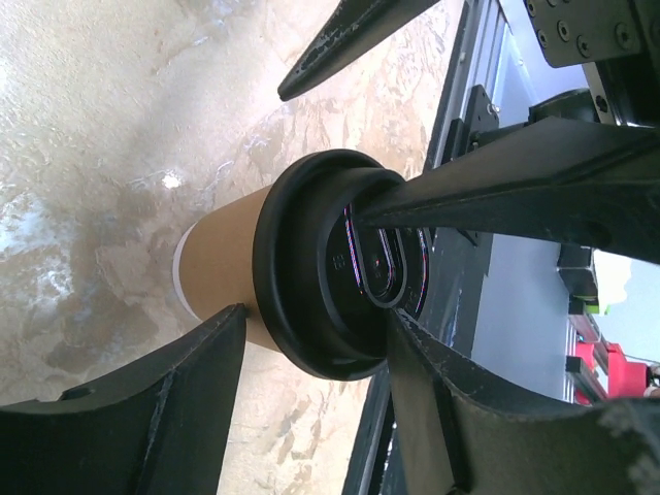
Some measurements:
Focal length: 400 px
Looking at this photo, what's the depth of pixel (80, 107), in mm? Digits only. 172
How far do you reckon pixel (121, 199) is from pixel (421, 365), in mm? Digits only. 156
How far off is pixel (166, 162) from whoever took this picture, in mm? Digits only. 199
